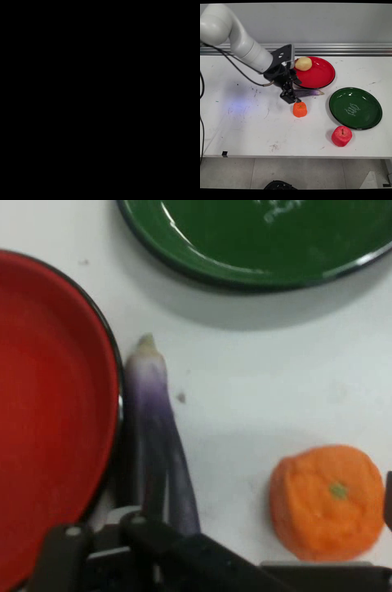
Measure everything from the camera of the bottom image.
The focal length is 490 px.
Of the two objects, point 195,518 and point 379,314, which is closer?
point 195,518

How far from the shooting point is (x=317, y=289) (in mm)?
320

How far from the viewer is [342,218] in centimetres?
33.0

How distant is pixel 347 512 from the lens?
23.8 cm

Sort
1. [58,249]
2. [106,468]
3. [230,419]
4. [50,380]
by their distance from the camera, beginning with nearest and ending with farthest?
[106,468] < [230,419] < [50,380] < [58,249]

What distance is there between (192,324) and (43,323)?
10.1 centimetres

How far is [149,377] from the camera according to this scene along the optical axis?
30.3 cm

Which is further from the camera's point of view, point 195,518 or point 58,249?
point 58,249

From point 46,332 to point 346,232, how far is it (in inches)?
8.20

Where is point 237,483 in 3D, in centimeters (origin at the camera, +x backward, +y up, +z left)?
(-28.6, -5.1, -2.4)

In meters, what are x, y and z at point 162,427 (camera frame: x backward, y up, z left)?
(-0.291, -0.019, 0.020)

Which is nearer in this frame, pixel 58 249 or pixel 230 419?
pixel 230 419

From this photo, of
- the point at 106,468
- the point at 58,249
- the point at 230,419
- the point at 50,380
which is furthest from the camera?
the point at 58,249

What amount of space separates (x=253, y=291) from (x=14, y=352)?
0.164 meters

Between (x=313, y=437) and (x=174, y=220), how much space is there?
17.9cm

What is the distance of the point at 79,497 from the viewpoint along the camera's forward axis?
280 mm

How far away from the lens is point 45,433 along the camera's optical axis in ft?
1.020

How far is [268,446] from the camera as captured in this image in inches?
11.45

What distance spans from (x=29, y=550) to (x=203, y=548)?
206 millimetres

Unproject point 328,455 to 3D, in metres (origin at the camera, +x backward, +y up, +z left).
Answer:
(-0.252, -0.031, -0.067)

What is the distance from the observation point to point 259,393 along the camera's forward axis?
0.992 ft

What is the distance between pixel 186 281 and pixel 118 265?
5.1 cm

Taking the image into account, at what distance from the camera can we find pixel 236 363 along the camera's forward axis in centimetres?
31.1
